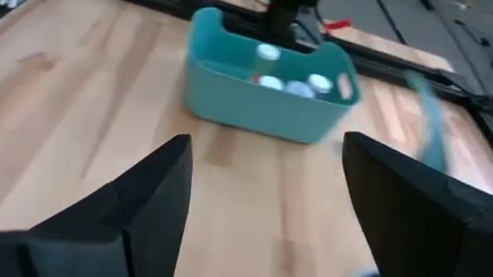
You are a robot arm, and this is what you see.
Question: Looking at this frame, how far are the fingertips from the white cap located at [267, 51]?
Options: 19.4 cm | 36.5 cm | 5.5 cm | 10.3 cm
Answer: 36.5 cm

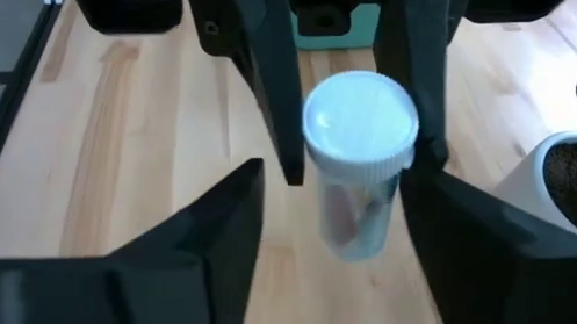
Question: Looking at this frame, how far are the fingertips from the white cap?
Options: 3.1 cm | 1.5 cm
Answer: 3.1 cm

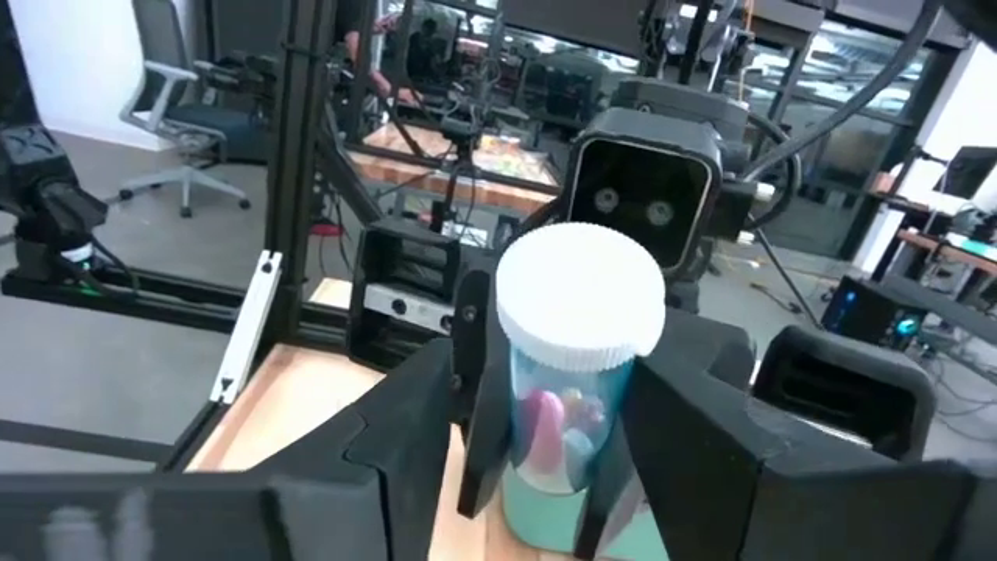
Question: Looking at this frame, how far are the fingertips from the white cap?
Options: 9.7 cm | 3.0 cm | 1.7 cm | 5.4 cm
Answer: 3.0 cm

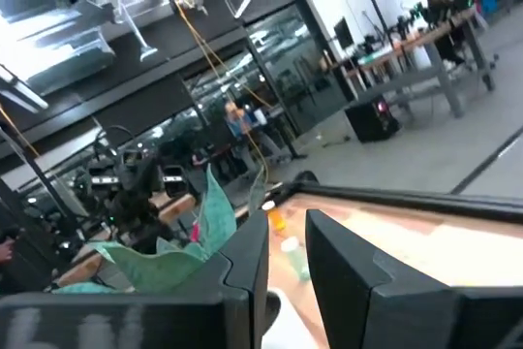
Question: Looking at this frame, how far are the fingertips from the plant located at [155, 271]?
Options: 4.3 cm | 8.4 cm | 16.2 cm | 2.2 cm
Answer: 16.2 cm

